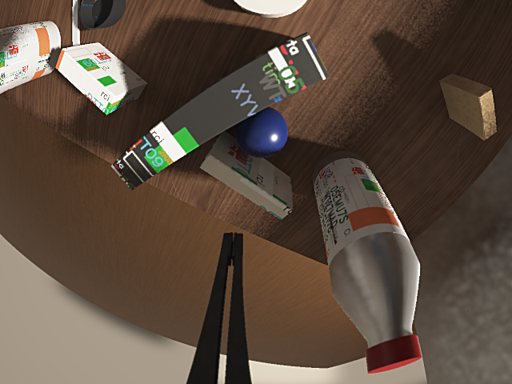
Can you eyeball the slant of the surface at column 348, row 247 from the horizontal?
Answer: About 89 degrees
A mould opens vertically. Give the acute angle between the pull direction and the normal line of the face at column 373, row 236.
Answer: About 89 degrees
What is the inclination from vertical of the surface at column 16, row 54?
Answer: About 0 degrees
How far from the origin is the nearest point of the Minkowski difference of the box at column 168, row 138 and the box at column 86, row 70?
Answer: About 3.4 centimeters
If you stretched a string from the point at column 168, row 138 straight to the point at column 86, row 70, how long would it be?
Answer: About 9.8 centimeters
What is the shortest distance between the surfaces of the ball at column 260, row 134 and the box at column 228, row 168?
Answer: About 0.6 centimeters
